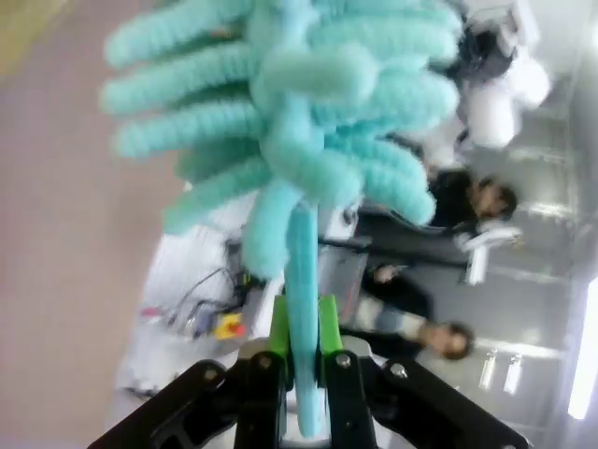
Q: From the camera, how far is the fluffy teal chenille duster located at column 291, row 122?
A: It's roughly 0.08 meters from the lens.
Q: I'd like the distance from the camera to pixel column 365, row 299.
A: Maybe 1.96 meters.
Q: Which of pixel column 106, row 369 or pixel column 540, row 344 is the shorter distance from the camera?
A: Pixel column 106, row 369 is closest.
Q: What depth does the camera see pixel column 196, row 49 at?
A: It's about 0.08 meters away.
Q: Is the separation between pixel column 523, row 359 and the camera under 3 meters? Yes or no?
A: Yes
Q: Estimate, in the real 3D scene, the distance from the fluffy teal chenille duster located at column 291, row 122 to pixel column 364, row 163.
A: The distance is about 0.02 meters.
Q: For this image, is pixel column 364, row 163 less than 0.05 meters away from the camera? Yes or no?
A: No
Q: Range to pixel column 525, row 347?
A: It's roughly 2.12 meters from the lens.
